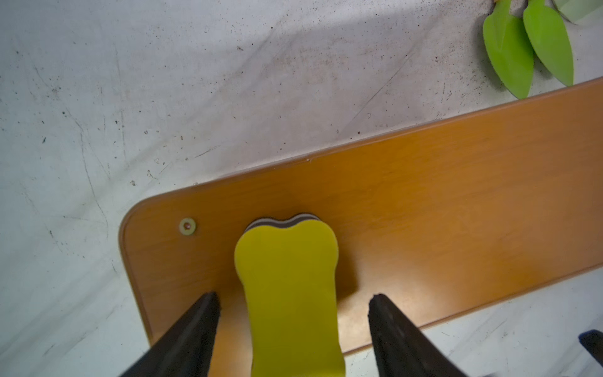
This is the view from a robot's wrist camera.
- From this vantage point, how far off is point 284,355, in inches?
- Around 3.3 in
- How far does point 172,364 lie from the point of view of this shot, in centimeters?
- Around 6.2 cm
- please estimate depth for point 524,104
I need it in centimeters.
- Around 10.5 cm
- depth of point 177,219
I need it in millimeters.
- Around 94 mm
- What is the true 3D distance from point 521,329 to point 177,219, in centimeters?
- Around 42.7 cm
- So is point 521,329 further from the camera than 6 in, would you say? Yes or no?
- Yes
